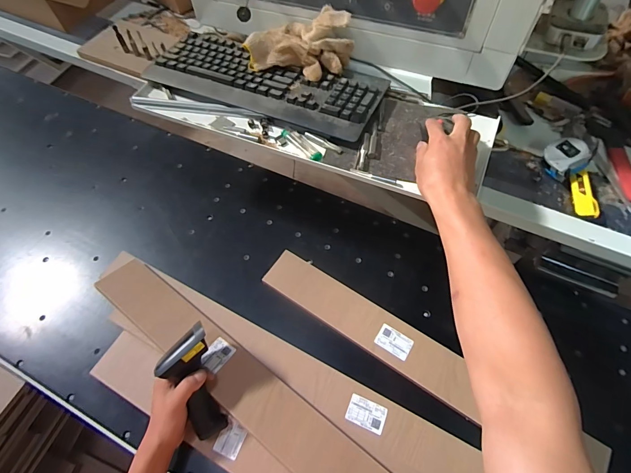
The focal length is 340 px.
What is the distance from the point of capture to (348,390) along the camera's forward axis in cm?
57.2

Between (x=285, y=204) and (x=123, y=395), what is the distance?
1.573 feet

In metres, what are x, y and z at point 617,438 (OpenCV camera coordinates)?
(0.486, 0.326, 0.554)

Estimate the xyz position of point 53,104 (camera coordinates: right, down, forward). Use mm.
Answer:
(-724, -366, 948)

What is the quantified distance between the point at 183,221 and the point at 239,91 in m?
0.321

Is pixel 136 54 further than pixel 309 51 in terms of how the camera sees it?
Yes

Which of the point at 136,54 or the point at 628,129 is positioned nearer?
the point at 628,129

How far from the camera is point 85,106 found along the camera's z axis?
3.135 ft

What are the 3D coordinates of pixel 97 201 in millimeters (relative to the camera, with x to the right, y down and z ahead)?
(-528, -85, 833)

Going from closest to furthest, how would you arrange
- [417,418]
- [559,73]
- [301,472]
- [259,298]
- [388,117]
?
[301,472] < [417,418] < [388,117] < [259,298] < [559,73]

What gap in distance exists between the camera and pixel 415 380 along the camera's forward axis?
0.581m

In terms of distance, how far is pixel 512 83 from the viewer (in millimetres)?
758

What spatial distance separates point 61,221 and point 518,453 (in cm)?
95.5

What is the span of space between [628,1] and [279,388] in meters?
2.492

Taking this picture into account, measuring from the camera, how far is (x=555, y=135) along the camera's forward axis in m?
0.687

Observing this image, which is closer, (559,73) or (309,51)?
(309,51)

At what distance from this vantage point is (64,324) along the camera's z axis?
0.672 metres

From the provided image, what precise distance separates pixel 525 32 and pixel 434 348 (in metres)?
0.515

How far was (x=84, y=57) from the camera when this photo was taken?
82.1 centimetres

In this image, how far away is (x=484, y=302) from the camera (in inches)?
14.29

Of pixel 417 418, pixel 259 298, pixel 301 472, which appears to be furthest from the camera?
pixel 259 298

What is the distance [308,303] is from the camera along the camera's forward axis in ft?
2.091

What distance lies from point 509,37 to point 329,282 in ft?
1.640
